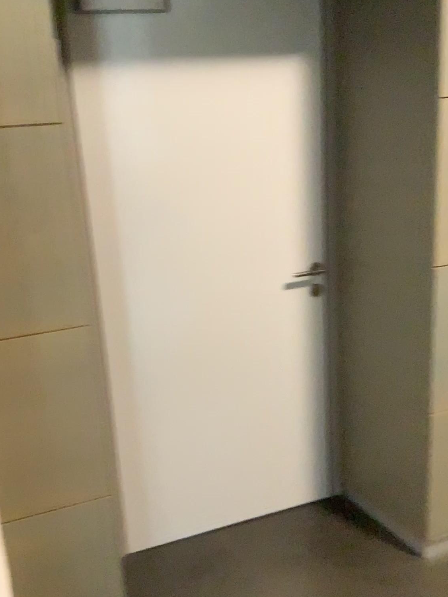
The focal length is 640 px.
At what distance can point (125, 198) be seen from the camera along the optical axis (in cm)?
210

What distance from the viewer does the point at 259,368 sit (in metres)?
2.44

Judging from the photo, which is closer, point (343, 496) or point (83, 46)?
point (83, 46)

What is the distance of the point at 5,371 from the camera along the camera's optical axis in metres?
1.60

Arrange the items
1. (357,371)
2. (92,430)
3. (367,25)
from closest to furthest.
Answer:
(92,430), (367,25), (357,371)

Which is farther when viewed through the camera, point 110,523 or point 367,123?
point 367,123

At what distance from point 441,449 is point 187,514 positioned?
98cm

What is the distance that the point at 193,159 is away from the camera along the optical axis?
2158 millimetres

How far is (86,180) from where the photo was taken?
2029 mm

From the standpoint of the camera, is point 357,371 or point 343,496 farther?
point 343,496

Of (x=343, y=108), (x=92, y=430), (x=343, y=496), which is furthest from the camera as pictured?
(x=343, y=496)

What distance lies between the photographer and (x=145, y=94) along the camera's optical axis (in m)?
2.05

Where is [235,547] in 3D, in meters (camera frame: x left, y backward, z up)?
(-0.04, -2.43, -0.95)

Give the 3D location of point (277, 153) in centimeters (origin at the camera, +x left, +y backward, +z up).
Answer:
(-19, -226, 51)

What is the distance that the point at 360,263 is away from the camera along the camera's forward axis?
7.83 ft

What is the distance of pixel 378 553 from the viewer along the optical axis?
2.35 metres

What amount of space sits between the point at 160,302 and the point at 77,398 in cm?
63

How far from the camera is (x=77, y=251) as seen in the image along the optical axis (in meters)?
1.60

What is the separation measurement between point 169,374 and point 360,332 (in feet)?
2.46

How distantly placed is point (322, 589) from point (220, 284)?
43.8 inches

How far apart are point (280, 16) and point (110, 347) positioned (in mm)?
1262

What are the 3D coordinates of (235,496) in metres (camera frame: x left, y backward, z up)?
(-0.05, -2.53, -0.79)

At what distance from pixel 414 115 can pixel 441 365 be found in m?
0.81
